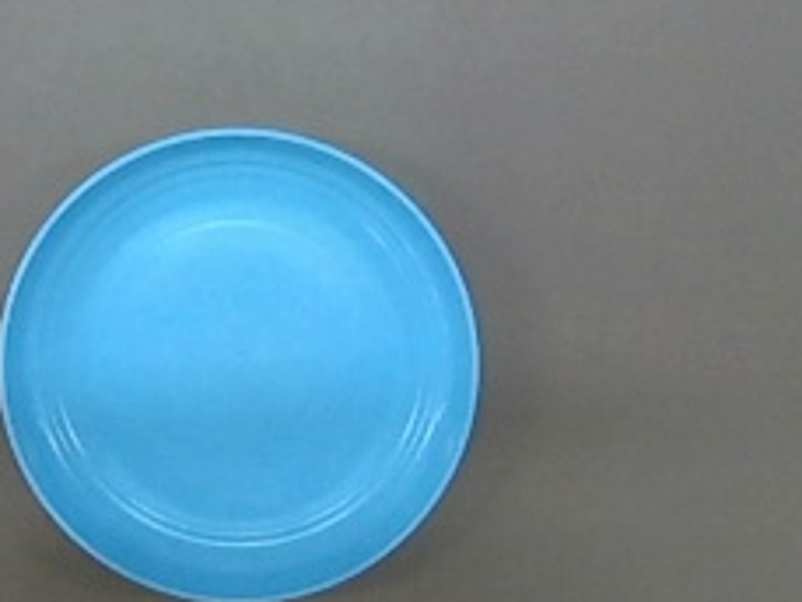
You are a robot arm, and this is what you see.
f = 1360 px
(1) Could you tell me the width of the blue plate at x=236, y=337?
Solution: ~197mm
